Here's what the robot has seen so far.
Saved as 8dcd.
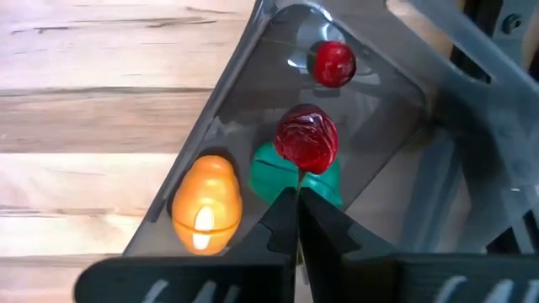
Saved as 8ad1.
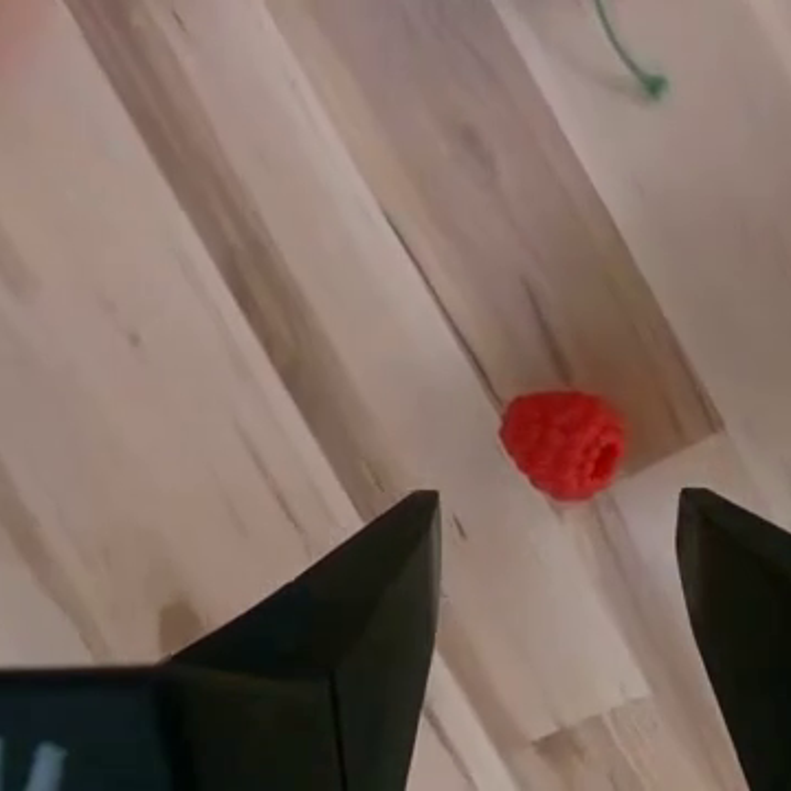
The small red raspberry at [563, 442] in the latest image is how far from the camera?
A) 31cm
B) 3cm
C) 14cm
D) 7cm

C

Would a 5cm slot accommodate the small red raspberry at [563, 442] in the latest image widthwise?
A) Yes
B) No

A

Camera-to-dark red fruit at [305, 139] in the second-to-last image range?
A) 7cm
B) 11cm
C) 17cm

B

